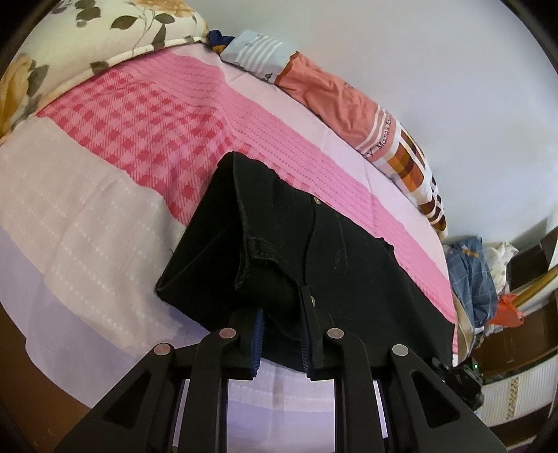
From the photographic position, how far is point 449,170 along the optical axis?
2.090 feet

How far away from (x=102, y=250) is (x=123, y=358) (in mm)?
86

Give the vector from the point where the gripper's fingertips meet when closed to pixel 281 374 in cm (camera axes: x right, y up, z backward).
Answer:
(0.2, -9.4, -4.0)

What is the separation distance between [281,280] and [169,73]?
383 millimetres

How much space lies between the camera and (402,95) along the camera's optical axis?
0.486m

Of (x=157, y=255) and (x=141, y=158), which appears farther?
(x=141, y=158)

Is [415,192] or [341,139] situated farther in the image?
[415,192]

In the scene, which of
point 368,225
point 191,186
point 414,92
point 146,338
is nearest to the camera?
point 146,338

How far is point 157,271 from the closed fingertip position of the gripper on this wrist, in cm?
9.9

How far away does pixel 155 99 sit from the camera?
0.219 meters

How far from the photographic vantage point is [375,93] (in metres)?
0.509

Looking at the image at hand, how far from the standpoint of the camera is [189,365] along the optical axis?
0.062 metres

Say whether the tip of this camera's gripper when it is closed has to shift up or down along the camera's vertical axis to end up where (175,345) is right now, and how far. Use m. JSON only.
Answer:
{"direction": "down", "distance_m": 0.048}

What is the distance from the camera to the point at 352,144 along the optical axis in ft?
1.698

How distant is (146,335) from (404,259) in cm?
48.9

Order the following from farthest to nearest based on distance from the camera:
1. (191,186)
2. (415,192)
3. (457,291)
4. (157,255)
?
(457,291) > (415,192) > (191,186) > (157,255)

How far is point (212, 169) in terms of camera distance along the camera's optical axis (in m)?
0.224

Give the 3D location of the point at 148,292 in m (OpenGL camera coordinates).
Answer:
(-0.101, -0.043, -0.139)

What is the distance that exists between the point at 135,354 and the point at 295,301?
12.6 cm

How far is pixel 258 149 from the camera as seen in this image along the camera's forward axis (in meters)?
0.294

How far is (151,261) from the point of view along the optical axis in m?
0.150

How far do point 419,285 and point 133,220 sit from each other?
0.564 metres

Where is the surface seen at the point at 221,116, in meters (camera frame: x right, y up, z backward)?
(-0.080, 0.165, -0.255)

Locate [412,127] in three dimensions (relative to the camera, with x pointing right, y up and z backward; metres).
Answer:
(0.452, 0.371, -0.558)

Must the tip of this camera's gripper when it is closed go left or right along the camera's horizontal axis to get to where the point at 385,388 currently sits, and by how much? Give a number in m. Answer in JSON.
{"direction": "right", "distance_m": 0.038}

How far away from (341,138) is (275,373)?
0.542 m

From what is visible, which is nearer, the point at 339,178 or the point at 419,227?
the point at 339,178
